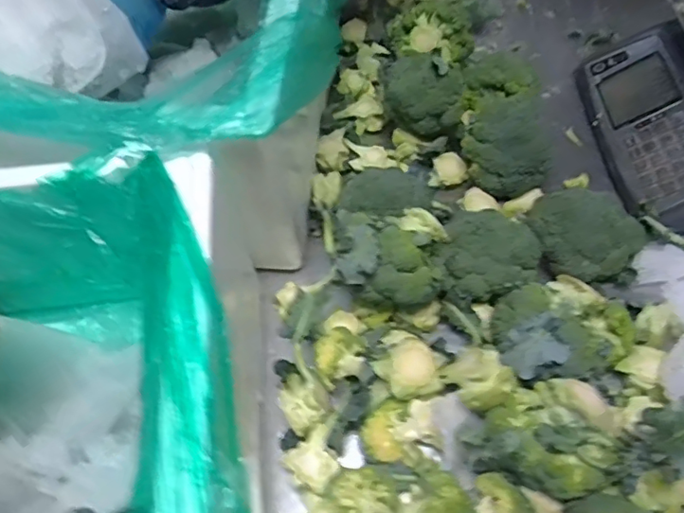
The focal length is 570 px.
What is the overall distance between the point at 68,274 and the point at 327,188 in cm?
31.8

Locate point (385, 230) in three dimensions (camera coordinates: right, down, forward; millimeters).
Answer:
(45, -27, 598)

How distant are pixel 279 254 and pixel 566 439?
0.363 metres

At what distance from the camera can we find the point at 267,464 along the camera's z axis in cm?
60.2

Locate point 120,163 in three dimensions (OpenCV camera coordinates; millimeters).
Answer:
(-182, -77, 471)

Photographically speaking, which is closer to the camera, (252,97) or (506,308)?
(252,97)

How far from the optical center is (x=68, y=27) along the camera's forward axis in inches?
23.46

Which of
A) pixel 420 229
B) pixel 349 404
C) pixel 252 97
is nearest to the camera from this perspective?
pixel 252 97

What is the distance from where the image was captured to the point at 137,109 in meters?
0.463

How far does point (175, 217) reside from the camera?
0.457m

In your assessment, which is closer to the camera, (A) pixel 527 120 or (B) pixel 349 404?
(B) pixel 349 404

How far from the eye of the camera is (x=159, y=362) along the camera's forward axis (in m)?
0.392

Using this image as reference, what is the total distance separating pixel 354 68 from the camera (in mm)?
862

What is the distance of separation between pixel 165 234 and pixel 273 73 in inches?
7.60

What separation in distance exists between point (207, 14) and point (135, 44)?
19.0 cm

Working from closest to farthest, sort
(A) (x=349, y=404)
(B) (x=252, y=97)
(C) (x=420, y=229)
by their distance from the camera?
(B) (x=252, y=97), (A) (x=349, y=404), (C) (x=420, y=229)

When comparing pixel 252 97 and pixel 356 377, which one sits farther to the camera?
pixel 356 377

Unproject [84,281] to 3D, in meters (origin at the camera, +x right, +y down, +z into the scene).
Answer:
(-0.279, 0.027, 0.622)

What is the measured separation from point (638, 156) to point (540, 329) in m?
0.337

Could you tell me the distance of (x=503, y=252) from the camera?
0.629 m

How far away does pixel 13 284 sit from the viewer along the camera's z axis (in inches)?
24.11

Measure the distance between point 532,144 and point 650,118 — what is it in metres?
0.184

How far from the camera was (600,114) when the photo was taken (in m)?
0.797
